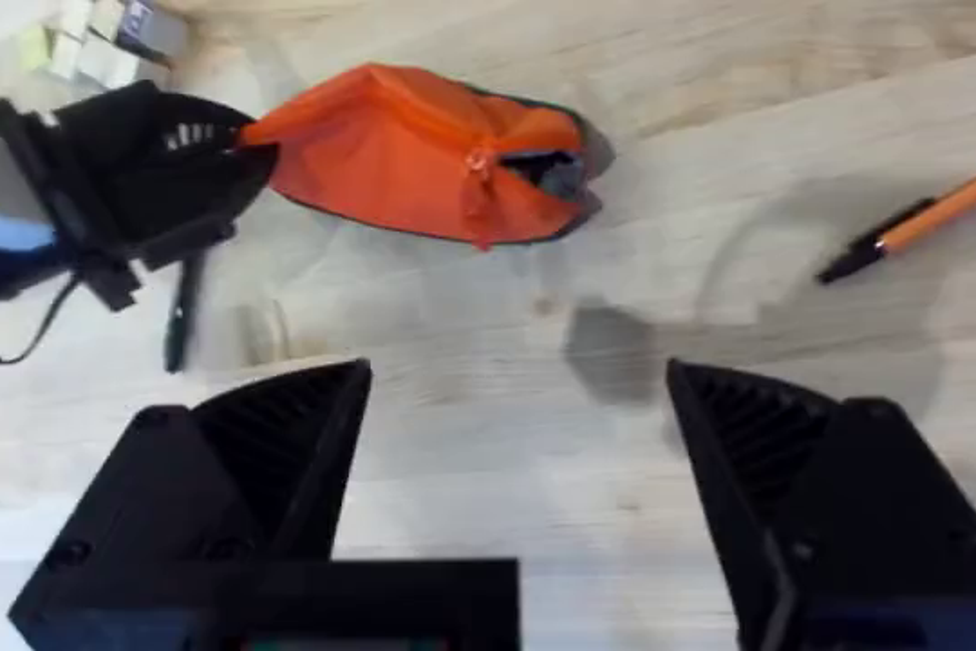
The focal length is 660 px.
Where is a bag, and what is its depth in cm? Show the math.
Position in the image: (411, 154)
Endpoints: (406, 232), (441, 76)
Apparent span = √((441 − 406)² + (232 − 76)²) = 160 px
True span ≈ 8.9 cm
Distance = focal length × true span / apparent span = 660 × 8.9 / 160 = 36.7 cm
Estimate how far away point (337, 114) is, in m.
0.358
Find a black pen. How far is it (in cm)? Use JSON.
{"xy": [179, 317], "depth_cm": 50.8}
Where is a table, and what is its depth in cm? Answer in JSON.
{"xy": [519, 416], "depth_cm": 41.5}
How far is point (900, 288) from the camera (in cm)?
33.6
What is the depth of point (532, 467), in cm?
41.4
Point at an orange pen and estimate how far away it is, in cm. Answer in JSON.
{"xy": [953, 199], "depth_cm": 31.9}
